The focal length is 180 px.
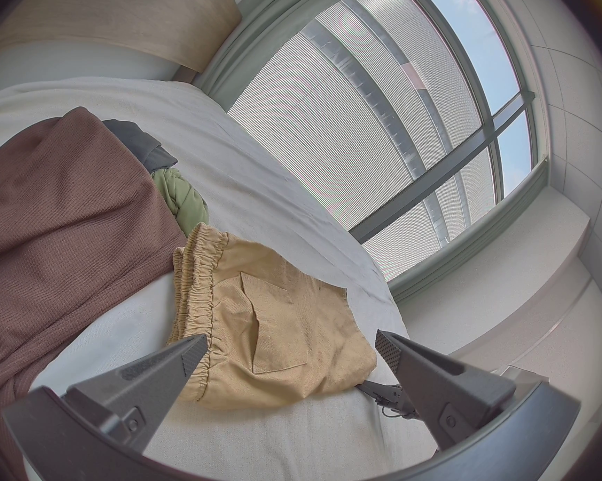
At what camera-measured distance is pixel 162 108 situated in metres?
0.351

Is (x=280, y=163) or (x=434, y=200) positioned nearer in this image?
(x=280, y=163)

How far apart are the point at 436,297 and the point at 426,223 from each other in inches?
35.03

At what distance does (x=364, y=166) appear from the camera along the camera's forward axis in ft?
4.090

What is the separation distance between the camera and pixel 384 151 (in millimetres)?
1183

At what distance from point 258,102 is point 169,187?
105.2cm

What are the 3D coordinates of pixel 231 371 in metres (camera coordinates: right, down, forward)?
(-0.060, 0.117, 0.131)

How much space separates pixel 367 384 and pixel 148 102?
0.887 m

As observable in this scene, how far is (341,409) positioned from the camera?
0.252 metres

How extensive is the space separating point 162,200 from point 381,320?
0.859 meters

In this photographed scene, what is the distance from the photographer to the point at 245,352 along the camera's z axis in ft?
0.514

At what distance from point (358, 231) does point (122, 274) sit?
1.559 meters

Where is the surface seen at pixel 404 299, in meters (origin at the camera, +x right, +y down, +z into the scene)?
(1.194, 0.662, 1.869)

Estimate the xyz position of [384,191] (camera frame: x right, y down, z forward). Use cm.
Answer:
(67.9, -39.7, 138.8)

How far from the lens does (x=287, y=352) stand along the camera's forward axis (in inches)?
8.16

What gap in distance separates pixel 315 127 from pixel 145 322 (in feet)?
4.117

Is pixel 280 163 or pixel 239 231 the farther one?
pixel 280 163

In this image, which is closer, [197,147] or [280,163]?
[197,147]

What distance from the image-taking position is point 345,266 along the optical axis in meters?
0.746

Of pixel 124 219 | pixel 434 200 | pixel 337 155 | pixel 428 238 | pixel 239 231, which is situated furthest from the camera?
pixel 428 238

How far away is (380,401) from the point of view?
0.276 m

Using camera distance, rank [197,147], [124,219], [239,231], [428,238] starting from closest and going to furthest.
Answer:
[124,219] → [239,231] → [197,147] → [428,238]

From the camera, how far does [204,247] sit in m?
0.151
